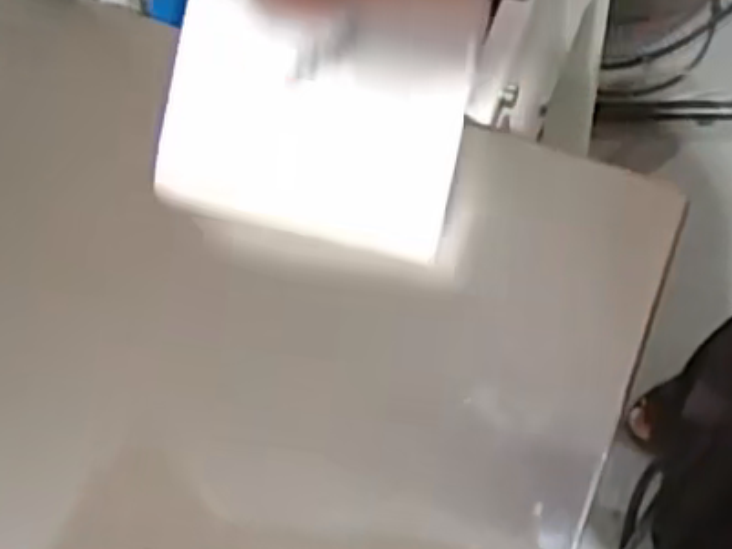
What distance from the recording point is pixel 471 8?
1.400 feet

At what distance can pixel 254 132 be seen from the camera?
1.471 feet

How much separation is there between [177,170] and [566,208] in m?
0.170

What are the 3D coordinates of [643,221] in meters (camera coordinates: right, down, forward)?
(0.125, -0.024, 0.464)

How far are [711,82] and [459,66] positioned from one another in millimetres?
982

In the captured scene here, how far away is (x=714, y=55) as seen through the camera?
1276mm

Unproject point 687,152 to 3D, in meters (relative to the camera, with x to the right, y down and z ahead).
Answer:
(0.426, -0.163, 1.360)

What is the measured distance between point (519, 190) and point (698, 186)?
97.4 cm

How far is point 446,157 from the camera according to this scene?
0.452m

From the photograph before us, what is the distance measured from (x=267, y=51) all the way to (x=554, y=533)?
231 millimetres

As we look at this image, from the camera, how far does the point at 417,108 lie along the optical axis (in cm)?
44.4

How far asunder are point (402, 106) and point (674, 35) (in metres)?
0.910

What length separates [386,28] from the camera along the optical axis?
43.1cm

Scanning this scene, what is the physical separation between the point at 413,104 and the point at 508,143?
5.4 centimetres

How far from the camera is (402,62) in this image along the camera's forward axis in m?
0.436

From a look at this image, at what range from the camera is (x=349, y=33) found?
43.2cm

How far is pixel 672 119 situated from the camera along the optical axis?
4.435 ft

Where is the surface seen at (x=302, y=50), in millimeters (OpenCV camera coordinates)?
(-25, -91, 435)
